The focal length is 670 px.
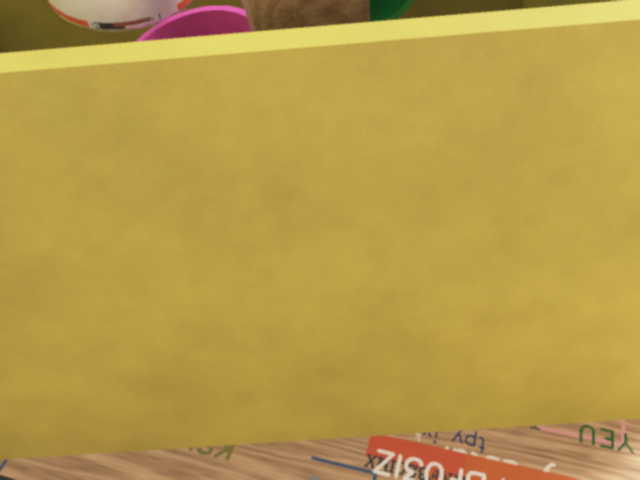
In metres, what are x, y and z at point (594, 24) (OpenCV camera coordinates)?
(0.071, -0.056, 0.174)

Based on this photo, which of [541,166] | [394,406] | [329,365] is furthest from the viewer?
[394,406]

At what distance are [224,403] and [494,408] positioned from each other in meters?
0.13

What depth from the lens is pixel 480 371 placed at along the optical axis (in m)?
0.29

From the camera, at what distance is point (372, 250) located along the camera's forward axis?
23.5 centimetres

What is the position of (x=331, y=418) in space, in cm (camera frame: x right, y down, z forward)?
(0.6, 8.6, 32.2)

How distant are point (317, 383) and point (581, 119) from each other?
6.38 inches

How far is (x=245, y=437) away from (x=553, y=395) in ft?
0.49

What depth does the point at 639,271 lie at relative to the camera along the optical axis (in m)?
0.25

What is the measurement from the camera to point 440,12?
0.48 m

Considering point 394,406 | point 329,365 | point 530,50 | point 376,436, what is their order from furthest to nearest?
point 376,436 → point 394,406 → point 329,365 → point 530,50

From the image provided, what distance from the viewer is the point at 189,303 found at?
0.833 feet

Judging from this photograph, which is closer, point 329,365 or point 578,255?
point 578,255

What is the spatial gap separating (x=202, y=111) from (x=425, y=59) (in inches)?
2.50

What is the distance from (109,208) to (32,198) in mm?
24

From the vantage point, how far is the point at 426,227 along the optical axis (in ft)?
0.75

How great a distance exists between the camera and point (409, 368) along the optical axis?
0.29m

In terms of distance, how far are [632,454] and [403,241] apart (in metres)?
0.18

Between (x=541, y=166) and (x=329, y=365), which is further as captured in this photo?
(x=329, y=365)

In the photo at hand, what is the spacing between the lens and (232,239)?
22.9 cm

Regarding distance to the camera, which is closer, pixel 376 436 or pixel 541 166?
pixel 541 166

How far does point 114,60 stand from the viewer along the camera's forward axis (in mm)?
179

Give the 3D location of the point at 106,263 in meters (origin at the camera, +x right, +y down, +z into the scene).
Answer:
(-0.075, 0.008, 0.236)
